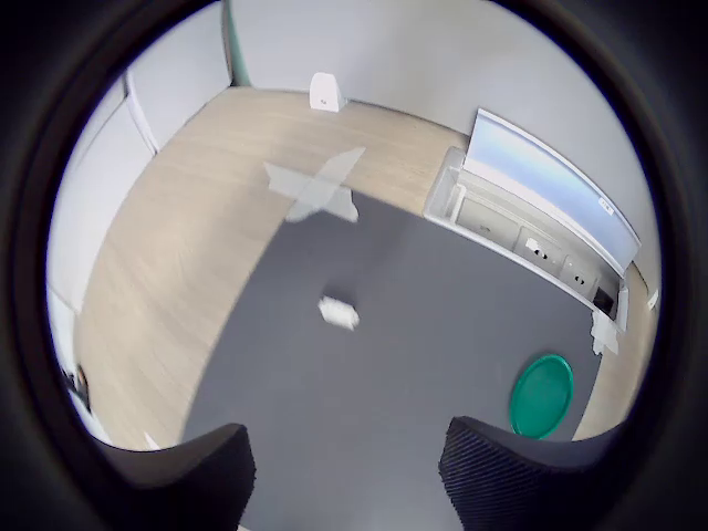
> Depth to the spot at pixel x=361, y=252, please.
10.8 in
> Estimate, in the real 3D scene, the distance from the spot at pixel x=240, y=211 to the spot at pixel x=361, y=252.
5.3 in
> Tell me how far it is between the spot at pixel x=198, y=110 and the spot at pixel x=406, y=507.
25.2 in
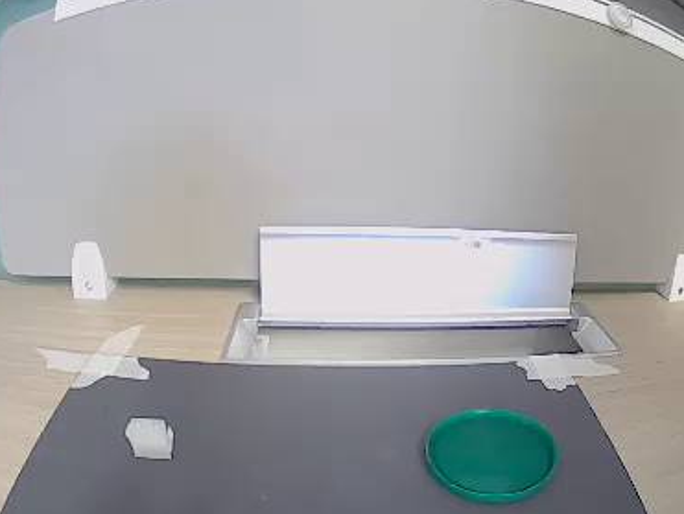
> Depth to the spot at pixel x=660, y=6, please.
16.1 in
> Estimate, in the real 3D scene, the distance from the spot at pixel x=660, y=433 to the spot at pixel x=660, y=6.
19.6 in
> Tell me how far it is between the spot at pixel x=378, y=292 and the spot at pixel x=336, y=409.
6.5 in
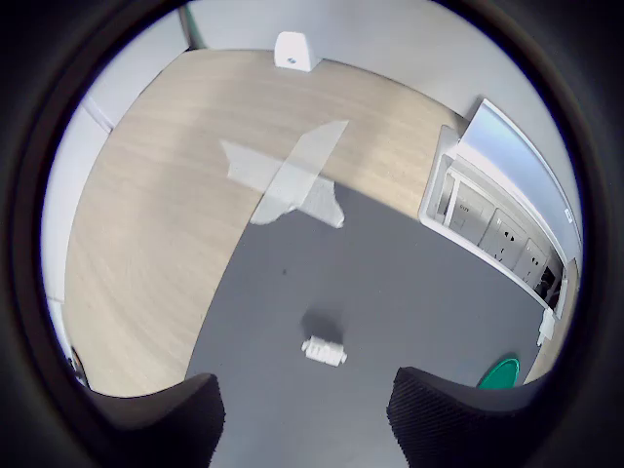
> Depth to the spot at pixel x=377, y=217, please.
7.9 in
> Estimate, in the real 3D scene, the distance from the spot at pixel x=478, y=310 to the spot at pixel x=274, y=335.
6.6 in
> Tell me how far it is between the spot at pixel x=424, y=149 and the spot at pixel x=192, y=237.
8.3 in
